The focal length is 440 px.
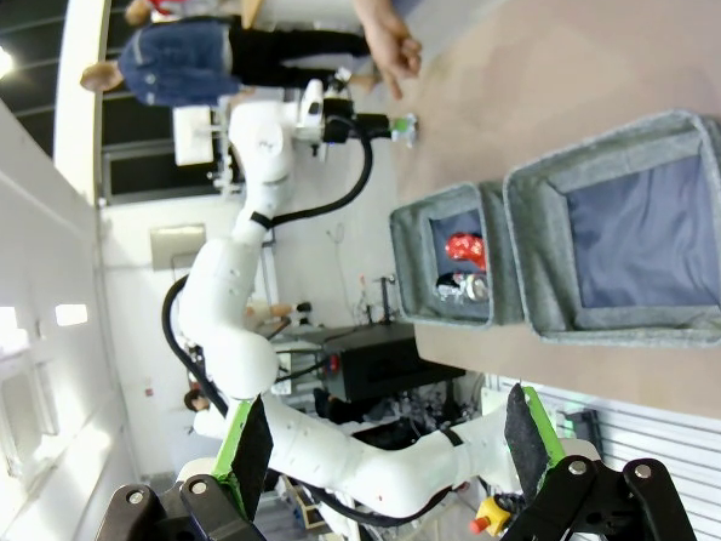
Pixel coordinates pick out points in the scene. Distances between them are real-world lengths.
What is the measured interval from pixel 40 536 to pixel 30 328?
157.7 centimetres

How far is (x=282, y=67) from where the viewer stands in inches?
92.02

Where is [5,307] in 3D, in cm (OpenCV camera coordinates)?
(-239.4, 22.2, 231.4)

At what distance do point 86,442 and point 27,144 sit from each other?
2.71 metres

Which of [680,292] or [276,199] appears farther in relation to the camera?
[276,199]

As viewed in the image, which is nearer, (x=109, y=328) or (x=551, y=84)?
(x=551, y=84)

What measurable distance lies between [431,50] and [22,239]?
10.695 ft

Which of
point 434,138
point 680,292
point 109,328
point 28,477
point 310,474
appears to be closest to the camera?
point 680,292

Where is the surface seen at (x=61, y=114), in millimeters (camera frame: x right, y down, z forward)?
(-4052, -2159, 4830)

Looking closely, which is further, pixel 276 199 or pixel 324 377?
pixel 324 377

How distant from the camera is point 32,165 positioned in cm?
311.6

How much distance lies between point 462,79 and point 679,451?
0.72m

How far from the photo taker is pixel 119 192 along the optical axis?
5.44 m

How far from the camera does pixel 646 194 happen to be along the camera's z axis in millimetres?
432

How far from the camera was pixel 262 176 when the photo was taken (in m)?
0.84

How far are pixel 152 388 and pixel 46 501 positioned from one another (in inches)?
135.43

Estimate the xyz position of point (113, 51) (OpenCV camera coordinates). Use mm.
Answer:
(-3583, -3223, 5242)

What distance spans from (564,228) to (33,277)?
3.78m

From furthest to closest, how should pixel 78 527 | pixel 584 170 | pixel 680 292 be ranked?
pixel 78 527
pixel 584 170
pixel 680 292

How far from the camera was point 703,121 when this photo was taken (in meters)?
0.29

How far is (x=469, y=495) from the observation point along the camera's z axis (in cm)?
227.2

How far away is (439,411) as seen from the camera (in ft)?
8.62

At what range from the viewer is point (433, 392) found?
8.594 ft
